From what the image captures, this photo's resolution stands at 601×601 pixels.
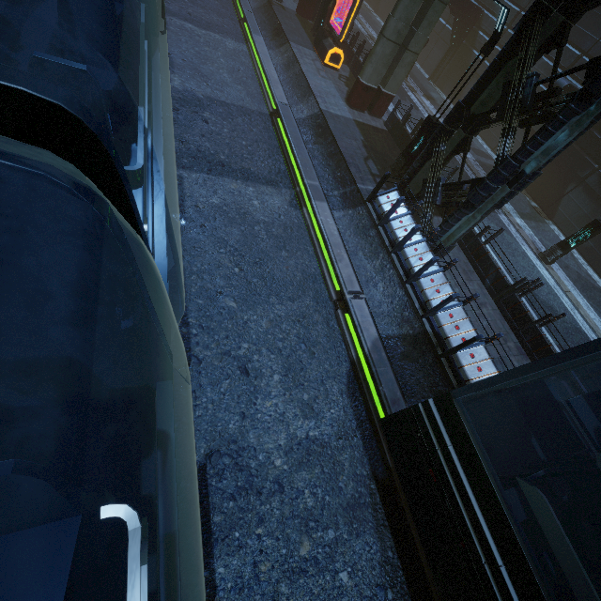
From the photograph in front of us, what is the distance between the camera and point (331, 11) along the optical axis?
55.0ft

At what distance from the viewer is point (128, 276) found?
167cm

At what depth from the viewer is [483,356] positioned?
7895 mm

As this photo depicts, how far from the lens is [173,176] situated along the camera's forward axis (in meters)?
9.41

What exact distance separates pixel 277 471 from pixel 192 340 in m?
3.37

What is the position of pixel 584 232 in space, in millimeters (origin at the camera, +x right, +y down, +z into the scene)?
(12474, -2990, 13195)

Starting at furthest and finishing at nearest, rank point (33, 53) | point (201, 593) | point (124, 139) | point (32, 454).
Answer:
1. point (124, 139)
2. point (201, 593)
3. point (33, 53)
4. point (32, 454)

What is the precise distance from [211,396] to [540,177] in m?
23.1

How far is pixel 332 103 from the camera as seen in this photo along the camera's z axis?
14602mm

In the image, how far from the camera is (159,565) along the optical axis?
251 cm

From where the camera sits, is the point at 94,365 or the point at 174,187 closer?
the point at 94,365

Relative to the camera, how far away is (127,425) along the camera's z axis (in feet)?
11.7

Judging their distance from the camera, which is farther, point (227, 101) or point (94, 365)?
point (227, 101)

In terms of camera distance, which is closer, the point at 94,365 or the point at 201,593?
the point at 94,365

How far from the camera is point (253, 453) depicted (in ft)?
20.2

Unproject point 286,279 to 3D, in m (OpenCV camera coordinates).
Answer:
(-0.41, -0.63, 9.00)

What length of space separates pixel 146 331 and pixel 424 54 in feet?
115

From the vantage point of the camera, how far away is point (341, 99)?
15.4 meters

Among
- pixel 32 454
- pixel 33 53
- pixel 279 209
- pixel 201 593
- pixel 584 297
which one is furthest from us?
pixel 584 297

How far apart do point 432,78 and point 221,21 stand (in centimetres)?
1761

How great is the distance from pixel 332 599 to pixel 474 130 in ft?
41.2

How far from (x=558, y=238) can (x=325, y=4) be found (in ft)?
63.0

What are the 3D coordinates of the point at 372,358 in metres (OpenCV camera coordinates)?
(1.85, 1.49, 7.74)
